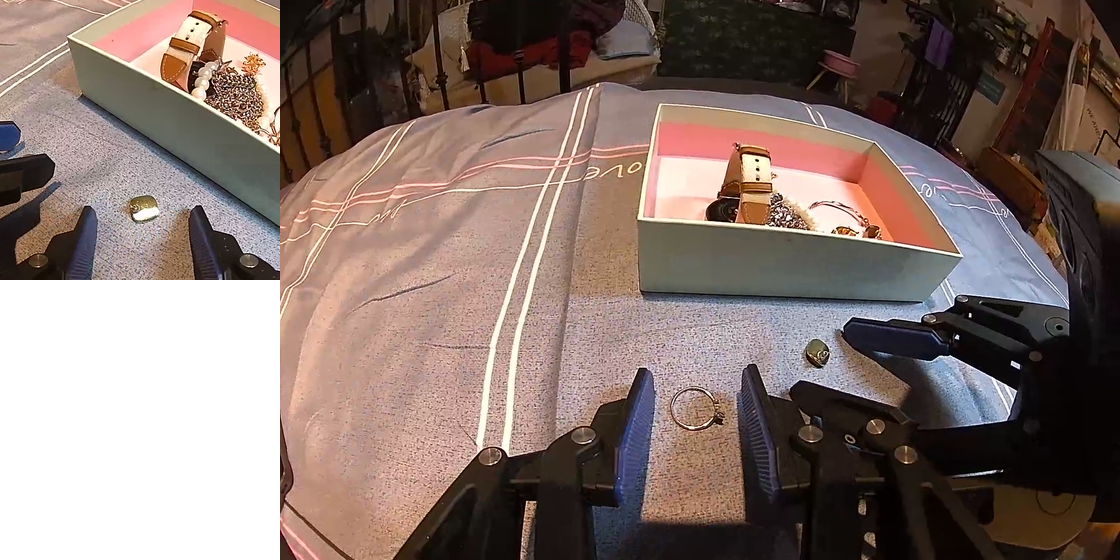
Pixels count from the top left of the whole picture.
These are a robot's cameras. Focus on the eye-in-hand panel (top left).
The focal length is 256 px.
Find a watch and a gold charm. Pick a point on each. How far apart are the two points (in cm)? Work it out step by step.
Watch: pixel (192, 44), depth ≈ 13.3 cm
Gold charm: pixel (144, 208), depth ≈ 12.7 cm
Offset across the image ≈ 9.3 cm
Depth offset = 13.3 − 12.7 = 0.6 cm
Total distance = √(offset across the image² + depth offset²) = √(9.3² + 0.6²) = 9.3 cm
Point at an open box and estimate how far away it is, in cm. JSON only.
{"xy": [183, 143], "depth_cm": 13.2}
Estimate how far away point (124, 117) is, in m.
0.158
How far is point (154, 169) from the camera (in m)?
0.141
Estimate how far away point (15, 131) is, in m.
0.138
